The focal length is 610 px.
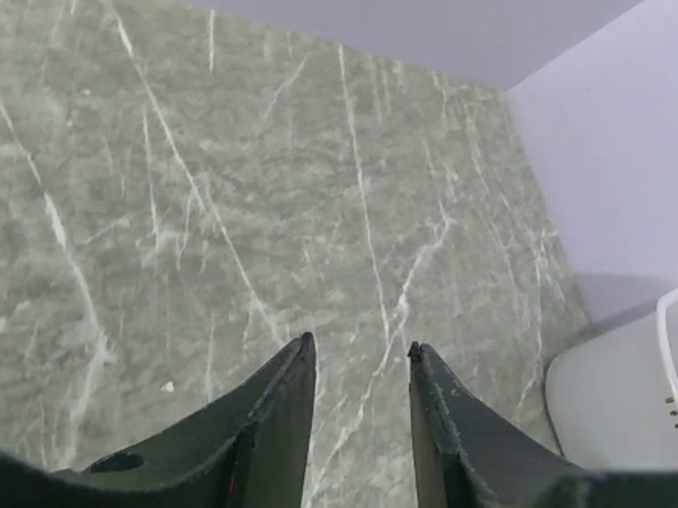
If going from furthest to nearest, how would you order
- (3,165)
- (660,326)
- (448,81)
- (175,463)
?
(448,81) → (660,326) → (3,165) → (175,463)

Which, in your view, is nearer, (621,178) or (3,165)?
(3,165)

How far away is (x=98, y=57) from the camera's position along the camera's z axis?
0.417m

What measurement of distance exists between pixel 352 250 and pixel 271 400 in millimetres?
411

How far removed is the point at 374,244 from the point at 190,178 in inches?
6.87

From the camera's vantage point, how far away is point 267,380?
0.113 metres

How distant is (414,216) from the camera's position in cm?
59.1

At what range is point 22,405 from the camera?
30.5 cm

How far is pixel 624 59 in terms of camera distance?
0.758 metres

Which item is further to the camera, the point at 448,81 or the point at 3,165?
the point at 448,81

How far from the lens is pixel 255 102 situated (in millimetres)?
502

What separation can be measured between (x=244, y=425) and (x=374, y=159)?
506 mm

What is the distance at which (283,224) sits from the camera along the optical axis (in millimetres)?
470

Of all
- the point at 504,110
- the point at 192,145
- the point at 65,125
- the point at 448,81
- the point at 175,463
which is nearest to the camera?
the point at 175,463

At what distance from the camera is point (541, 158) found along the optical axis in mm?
842

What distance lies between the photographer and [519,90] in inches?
33.85

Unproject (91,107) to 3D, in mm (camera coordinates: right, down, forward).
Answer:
(-156, -92, 398)

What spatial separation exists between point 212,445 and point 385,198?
1.626ft

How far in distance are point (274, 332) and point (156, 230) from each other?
0.103 metres

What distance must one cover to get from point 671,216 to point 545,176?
0.177 meters

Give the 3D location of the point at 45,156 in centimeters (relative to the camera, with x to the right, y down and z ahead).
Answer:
(-16.9, -5.6, 36.5)

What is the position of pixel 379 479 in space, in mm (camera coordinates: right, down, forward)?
(30, 165, 434)

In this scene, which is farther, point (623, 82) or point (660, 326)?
point (623, 82)
